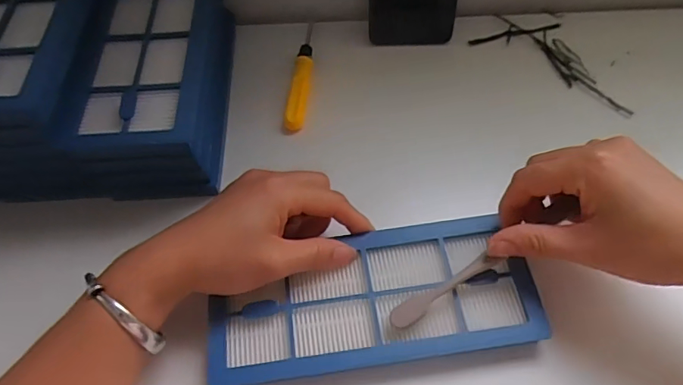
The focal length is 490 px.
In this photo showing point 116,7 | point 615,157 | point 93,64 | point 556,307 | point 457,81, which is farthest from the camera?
point 457,81

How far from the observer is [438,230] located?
1.103 feet

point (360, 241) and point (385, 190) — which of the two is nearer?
point (360, 241)

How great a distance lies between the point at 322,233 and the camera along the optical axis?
342 mm

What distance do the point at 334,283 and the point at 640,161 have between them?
19.3 cm

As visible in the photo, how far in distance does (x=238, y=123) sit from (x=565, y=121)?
28.1cm

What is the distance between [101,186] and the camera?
36.3 centimetres

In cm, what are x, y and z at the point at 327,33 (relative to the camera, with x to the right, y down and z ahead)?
(-1.3, -14.6, 45.2)

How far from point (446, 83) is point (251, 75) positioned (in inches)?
7.00

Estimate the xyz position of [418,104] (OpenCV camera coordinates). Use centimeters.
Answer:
(7.1, -8.1, 45.0)

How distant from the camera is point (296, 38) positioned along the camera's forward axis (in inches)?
18.11

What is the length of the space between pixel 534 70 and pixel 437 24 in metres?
0.095

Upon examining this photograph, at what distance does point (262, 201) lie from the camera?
29.6 cm

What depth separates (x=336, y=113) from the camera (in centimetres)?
43.6

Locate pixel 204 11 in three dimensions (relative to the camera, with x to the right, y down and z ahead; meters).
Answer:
(-0.108, -0.143, 0.387)

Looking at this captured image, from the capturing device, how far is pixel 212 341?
0.304 m

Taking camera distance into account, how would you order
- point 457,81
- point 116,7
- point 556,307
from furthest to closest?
point 457,81 > point 116,7 > point 556,307

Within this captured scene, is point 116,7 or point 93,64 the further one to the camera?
point 116,7

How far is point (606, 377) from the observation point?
0.300 m

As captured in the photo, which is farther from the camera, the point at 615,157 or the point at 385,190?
the point at 385,190

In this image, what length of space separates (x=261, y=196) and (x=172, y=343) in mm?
109

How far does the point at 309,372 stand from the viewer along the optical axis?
0.298 m

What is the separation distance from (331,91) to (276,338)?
22.6 cm
